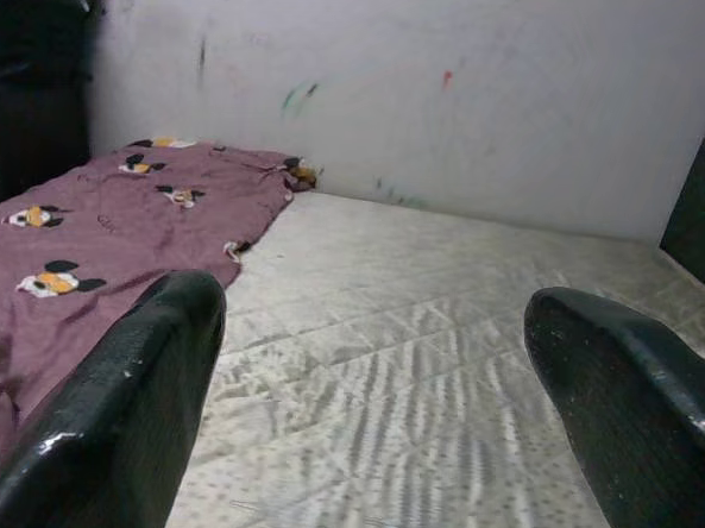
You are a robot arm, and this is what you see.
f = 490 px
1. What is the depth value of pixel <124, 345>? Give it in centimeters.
The z-distance from the camera to pixel <124, 345> is 6.8 centimeters.
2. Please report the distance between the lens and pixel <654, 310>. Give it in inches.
Seen from the camera, pixel <654, 310> lies at a depth of 39.8 inches.
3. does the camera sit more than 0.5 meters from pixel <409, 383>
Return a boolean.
true
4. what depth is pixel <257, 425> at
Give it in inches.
Pixel <257, 425> lies at roughly 23.3 inches from the camera.
